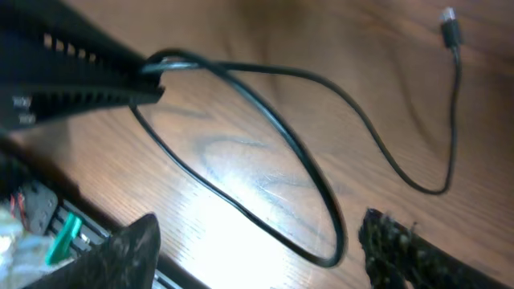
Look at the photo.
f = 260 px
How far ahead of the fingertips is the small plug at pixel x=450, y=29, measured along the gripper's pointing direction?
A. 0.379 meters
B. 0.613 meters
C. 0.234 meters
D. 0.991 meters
C
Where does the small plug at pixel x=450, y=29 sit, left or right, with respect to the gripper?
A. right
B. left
A
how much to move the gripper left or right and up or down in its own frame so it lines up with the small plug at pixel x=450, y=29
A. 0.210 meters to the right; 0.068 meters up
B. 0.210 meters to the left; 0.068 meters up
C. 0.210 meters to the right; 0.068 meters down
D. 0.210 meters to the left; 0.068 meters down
A
